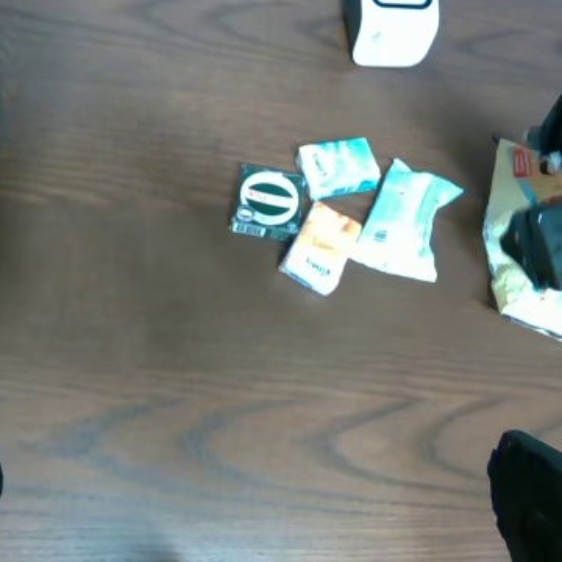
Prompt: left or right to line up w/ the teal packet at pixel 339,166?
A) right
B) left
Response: A)

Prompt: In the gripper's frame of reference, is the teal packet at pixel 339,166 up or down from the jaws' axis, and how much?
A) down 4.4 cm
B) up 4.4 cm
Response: A)

